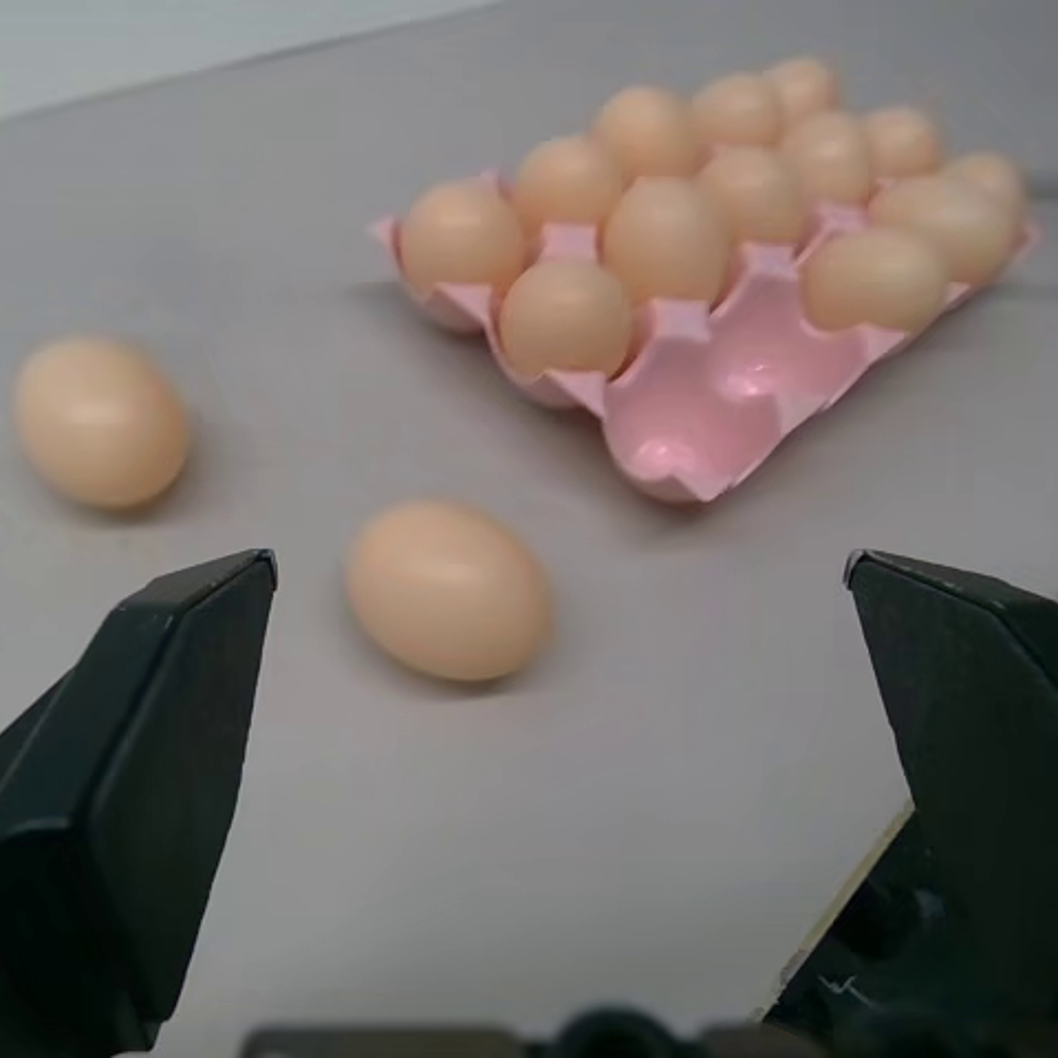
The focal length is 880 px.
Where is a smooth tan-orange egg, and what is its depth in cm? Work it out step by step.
Location: (973, 230)
Opposite edges: (894, 184), (1007, 262)
Size in pixels = √((1007 - 894)² + (262 - 184)²) = 137 px
Actual size ≈ 4.4 cm
Depth = focal length · actual size / size in pixels = 880 · 4.4 / 137 = 28.3 cm
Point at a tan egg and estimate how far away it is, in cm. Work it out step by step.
Location: (459, 236)
Opposite edges: (401, 240), (524, 233)
Size in pixels = √((524 - 401)² + (240 - 233)²) = 123 px
Actual size ≈ 3.6 cm
Depth = focal length · actual size / size in pixels = 880 · 3.6 / 123 = 25.8 cm
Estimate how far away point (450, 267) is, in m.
0.247
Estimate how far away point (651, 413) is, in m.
0.251
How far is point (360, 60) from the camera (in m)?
0.387
